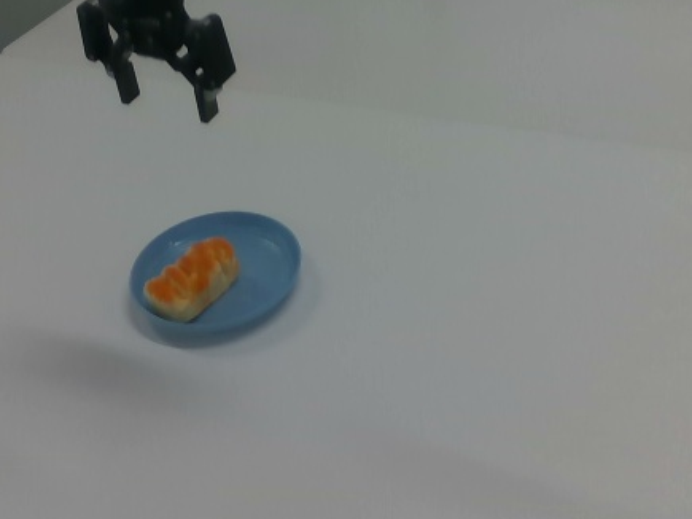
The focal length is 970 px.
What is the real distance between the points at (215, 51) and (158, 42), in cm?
5.2
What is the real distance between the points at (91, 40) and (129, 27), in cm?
5.7
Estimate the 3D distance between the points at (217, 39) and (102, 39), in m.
0.140
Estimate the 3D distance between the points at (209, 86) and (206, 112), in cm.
2.9
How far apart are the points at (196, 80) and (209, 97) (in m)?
0.022
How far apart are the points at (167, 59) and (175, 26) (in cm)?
3.4
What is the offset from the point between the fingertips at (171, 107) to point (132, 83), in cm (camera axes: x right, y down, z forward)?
-3.8, -2.3, 1.4
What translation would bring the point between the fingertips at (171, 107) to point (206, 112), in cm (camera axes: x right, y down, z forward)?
3.6, 0.6, -3.6
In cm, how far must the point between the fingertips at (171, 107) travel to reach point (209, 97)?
6.1
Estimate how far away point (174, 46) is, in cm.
84.5
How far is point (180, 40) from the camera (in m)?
0.839
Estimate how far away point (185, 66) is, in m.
0.846
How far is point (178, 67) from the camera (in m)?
0.846
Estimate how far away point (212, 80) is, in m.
0.840
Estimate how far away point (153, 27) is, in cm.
84.1
